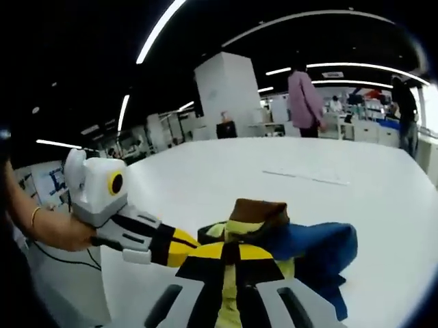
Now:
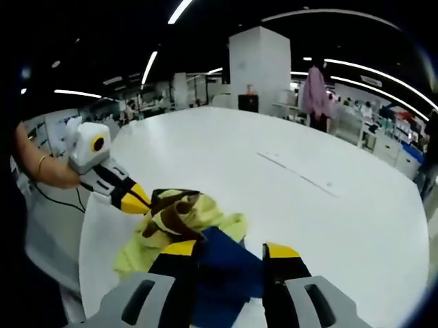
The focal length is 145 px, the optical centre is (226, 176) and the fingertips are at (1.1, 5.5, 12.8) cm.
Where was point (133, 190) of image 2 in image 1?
[177, 237]
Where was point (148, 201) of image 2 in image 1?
[196, 243]
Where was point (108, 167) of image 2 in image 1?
[131, 216]
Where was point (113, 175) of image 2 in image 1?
[142, 224]
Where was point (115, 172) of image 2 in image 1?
[142, 221]
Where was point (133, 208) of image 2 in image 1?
[182, 258]
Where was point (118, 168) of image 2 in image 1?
[144, 215]
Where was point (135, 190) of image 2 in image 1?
[179, 236]
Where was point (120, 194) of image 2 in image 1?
[163, 245]
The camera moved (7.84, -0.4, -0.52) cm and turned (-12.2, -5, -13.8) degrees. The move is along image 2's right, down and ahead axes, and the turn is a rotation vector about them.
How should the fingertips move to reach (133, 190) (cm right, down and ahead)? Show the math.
Same point in image 1: (177, 237)
Lens distortion: too large to triangulate
Estimated depth ≈ 19.1 cm
Right of the camera ≈ -14.5 cm
Down from the camera ≈ 2.3 cm
From the fingertips = (right, down, depth) - fingertips = (-14.5, 2.3, 19.1) - (1.1, 5.5, 12.8) = (-15.6, -3.2, 6.3) cm
Would closing now pinch that exact spot? no
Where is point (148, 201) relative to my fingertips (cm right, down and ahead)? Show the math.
Same point in image 1: (196, 243)
Lens distortion: too large to triangulate
Estimated depth ≈ 19.7 cm
Right of the camera ≈ -12.0 cm
Down from the camera ≈ 3.8 cm
From the fingertips = (right, down, depth) - fingertips = (-12.0, 3.8, 19.7) - (1.1, 5.5, 12.8) = (-13.1, -1.7, 6.9) cm
Would closing now pinch that exact spot? no
